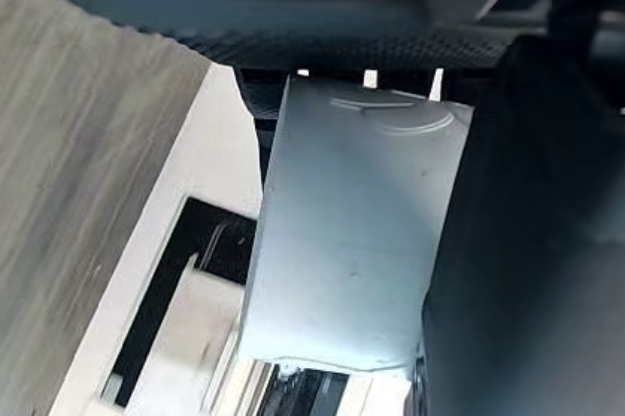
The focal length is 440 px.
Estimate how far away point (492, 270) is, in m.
0.054
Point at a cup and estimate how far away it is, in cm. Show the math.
Location: (360, 239)
Edges: (323, 371), (379, 90)
Size in pixels = √((379 - 323)² + (371 - 90)²) = 287 px
True size ≈ 6.0 cm
Depth = focal length × true size / size in pixels = 440 × 6.0 / 287 = 9.2 cm
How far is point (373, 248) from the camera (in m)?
0.089
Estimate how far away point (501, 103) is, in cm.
5.4
